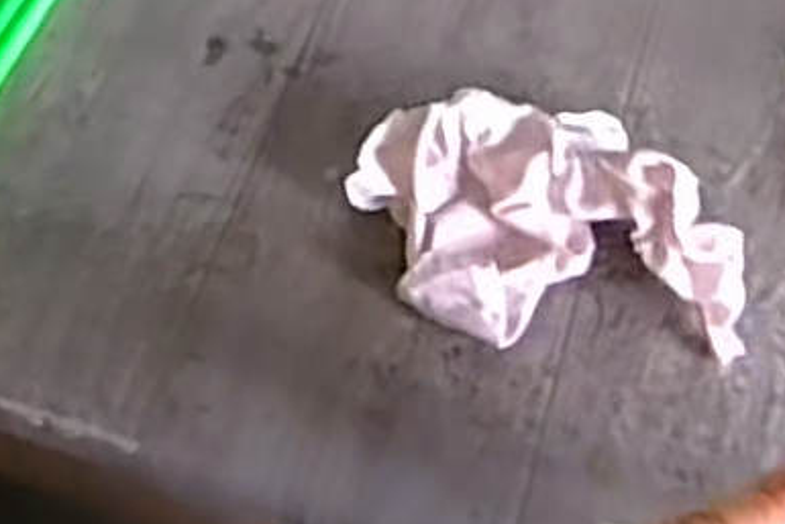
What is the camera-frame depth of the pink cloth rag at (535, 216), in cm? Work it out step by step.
Opposite edges: (347, 201), (742, 231)
Real span across the line of sight ≈ 13.2 cm
Apparent span = √((742 - 347)² + (231 - 201)²) = 396 px
Focal length ≈ 1270 px
Distance from the camera = focal length · real span / apparent span = 1270 · 13.2 / 396 = 42.3 cm
